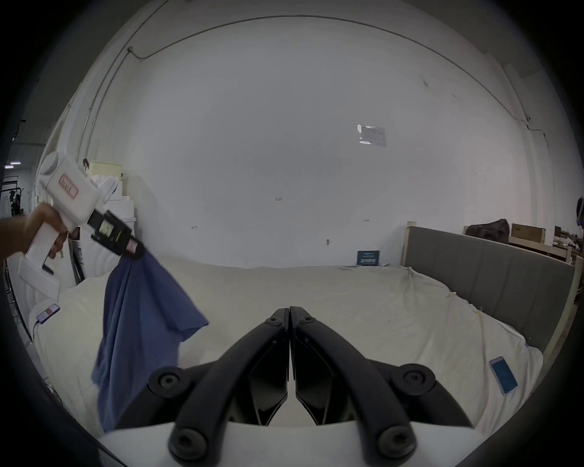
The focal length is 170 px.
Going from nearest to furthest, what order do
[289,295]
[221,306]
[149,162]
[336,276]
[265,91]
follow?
[221,306] < [289,295] < [336,276] < [265,91] < [149,162]

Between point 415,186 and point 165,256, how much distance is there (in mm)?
2108

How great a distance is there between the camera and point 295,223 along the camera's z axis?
1146mm

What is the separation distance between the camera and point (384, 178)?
108.9cm

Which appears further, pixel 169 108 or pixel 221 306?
pixel 169 108

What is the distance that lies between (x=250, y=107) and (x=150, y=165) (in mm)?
1002

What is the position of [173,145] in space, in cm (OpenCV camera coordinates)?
(-97.8, -72.7, 108.5)

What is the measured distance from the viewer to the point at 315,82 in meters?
0.992

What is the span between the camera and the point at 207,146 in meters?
1.087

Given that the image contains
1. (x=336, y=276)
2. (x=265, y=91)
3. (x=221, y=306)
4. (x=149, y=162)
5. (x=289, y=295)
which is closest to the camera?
(x=221, y=306)

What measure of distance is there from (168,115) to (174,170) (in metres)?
0.586

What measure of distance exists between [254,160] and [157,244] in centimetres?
108.5

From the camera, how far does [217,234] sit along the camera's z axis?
116.7 cm

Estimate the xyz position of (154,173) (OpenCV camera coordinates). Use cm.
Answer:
(-118.1, -51.7, 112.0)

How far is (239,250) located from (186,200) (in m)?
0.568

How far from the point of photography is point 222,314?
1.822 ft

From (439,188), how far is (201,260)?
6.647ft

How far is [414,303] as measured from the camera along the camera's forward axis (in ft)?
1.889

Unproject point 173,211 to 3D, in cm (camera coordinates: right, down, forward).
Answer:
(-93.9, -17.6, 115.6)

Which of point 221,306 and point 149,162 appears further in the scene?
point 149,162

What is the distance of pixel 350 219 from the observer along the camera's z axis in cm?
113.5

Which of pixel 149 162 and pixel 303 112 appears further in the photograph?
pixel 149 162

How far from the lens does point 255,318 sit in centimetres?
55.5
